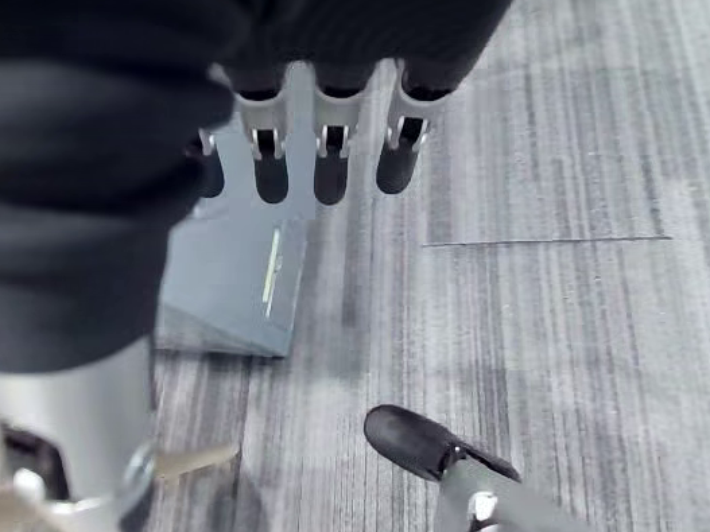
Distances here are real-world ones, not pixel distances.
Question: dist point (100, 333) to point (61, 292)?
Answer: about 0.5 inches

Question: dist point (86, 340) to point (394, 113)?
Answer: about 4.3 inches

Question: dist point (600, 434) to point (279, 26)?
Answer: about 23.2 inches

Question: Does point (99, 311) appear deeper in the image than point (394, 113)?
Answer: nope

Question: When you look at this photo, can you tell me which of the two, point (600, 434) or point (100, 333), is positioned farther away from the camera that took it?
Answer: point (600, 434)

